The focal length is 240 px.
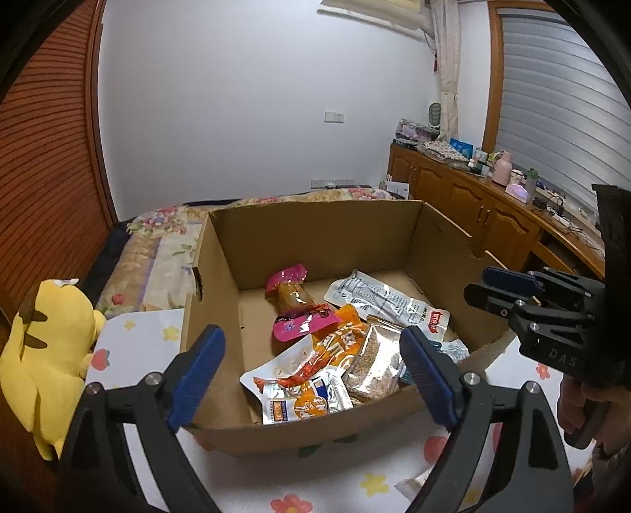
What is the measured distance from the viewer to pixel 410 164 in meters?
1.795

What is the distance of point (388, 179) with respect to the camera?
214.0 centimetres

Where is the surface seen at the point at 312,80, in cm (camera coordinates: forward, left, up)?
(148.6, 0.7, 139.2)

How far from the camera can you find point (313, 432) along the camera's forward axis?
121mm

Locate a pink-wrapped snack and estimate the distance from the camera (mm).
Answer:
[289,292], 289 mm

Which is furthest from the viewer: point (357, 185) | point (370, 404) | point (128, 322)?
point (357, 185)

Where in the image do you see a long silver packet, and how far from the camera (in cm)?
(386, 304), 29.9 cm

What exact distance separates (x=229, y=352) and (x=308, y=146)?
1922mm

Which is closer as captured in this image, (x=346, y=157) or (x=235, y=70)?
(x=235, y=70)

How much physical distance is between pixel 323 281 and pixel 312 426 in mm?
253

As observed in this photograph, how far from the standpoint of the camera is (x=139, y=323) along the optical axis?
0.851ft

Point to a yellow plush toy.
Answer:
(43, 355)

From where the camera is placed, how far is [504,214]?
3.431ft

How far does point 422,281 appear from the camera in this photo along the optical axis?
34.5 cm

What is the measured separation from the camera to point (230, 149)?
5.427ft

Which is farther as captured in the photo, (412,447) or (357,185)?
(357,185)

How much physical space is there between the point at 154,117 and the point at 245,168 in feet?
2.906

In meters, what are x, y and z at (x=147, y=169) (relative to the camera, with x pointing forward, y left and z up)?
(1.495, 1.320, 0.737)

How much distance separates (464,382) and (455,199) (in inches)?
66.30

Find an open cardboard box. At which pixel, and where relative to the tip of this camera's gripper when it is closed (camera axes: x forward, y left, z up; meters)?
(315, 233), offset (0.180, -0.003, 0.071)

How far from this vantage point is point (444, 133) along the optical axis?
5.196 feet
